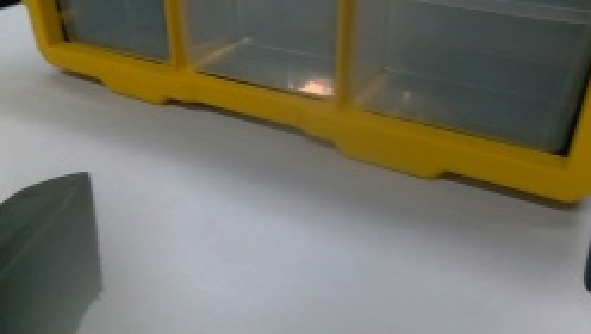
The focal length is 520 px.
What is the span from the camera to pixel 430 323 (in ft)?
0.632

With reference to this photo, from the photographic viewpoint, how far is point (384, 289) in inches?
8.18

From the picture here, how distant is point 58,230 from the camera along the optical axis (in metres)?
0.079

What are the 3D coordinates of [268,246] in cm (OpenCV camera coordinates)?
(-1.2, 3.5, 23.1)

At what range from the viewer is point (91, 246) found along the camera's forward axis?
9.1 centimetres

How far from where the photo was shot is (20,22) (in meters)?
0.528

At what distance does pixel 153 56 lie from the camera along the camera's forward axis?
354mm

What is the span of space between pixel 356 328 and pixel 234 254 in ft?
0.209

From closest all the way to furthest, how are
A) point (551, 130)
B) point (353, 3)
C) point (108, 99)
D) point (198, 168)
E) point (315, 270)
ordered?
point (315, 270) → point (551, 130) → point (353, 3) → point (198, 168) → point (108, 99)

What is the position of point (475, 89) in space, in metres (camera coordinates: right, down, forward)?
(0.089, -0.038, 0.254)

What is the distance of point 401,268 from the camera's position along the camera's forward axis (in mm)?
218

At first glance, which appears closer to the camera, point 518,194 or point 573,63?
point 573,63

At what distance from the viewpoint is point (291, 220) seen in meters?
0.246

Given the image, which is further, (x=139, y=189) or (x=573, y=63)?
(x=139, y=189)

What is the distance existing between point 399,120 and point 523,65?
6.8 centimetres

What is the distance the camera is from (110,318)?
0.645 feet

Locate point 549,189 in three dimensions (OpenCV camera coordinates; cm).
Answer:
(12.0, 1.1, 24.3)

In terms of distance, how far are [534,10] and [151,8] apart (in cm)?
23.4

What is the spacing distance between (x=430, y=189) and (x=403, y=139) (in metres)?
0.029

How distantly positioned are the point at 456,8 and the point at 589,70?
0.064m

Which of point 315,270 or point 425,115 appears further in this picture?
point 425,115

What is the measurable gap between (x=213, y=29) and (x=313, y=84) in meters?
0.075

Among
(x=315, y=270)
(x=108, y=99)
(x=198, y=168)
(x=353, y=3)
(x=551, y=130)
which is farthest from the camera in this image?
(x=108, y=99)
